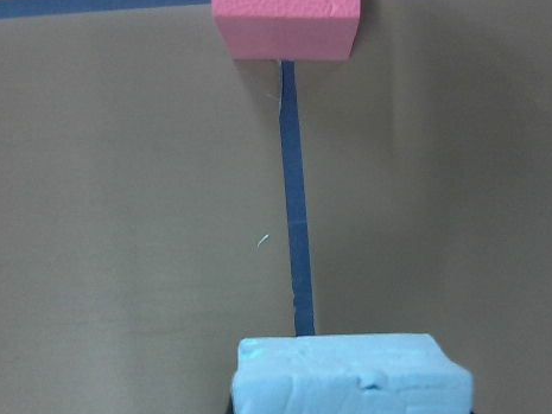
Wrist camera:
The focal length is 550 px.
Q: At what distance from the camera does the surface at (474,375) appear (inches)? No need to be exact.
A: 11
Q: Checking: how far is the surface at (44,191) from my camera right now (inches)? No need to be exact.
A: 11
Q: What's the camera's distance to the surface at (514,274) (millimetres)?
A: 273
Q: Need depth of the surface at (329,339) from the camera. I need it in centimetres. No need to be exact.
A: 15
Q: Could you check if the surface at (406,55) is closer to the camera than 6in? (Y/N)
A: N
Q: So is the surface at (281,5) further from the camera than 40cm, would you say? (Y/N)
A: N
